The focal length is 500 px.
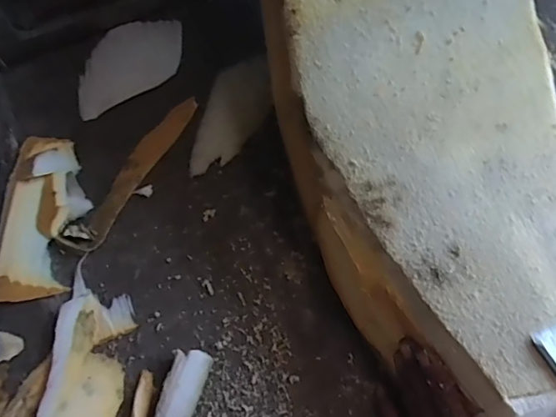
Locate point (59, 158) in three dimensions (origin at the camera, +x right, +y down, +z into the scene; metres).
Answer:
(-0.264, -0.061, 0.601)

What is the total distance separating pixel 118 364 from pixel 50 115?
1.069ft

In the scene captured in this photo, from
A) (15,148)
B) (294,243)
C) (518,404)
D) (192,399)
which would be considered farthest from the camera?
(15,148)

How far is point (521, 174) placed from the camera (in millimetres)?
455

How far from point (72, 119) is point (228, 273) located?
0.290 metres

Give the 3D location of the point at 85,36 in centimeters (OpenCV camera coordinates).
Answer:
(-25.7, -23.0, 66.4)

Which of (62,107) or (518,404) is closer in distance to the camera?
(518,404)

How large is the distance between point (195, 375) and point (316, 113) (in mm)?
289

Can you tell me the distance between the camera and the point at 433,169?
45.5 cm

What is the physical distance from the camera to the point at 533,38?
47.6cm

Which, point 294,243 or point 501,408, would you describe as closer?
point 501,408

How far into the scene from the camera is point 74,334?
514 millimetres

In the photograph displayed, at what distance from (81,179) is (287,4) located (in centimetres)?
32.5

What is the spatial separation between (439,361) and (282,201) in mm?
241

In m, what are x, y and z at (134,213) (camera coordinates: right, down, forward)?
(-0.167, 0.005, 0.578)

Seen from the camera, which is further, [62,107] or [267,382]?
[62,107]

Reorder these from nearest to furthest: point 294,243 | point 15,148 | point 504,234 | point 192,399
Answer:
point 504,234
point 192,399
point 294,243
point 15,148

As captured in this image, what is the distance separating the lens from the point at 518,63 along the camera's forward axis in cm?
47.4

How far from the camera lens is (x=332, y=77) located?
1.527 ft

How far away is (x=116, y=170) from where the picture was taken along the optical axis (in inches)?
24.05

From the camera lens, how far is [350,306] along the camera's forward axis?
1.638 ft

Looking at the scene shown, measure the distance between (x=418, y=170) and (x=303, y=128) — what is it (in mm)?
114

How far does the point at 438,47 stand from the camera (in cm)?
46.9
